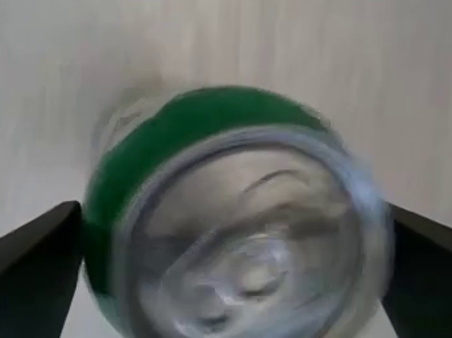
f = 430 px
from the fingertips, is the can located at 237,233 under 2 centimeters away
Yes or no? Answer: No.
